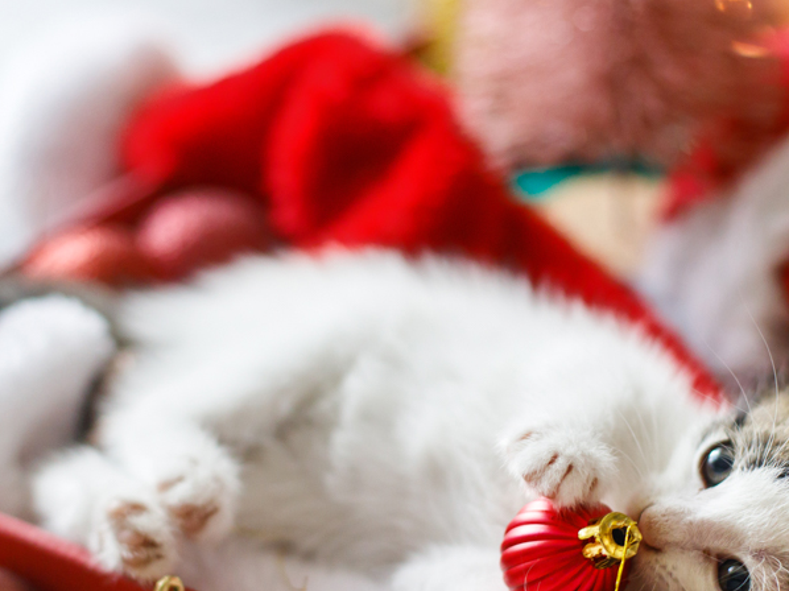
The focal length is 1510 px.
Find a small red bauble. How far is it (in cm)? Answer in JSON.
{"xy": [201, 231], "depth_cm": 61.2}
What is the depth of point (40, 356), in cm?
51.0
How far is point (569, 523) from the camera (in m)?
0.41
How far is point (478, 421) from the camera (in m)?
0.48
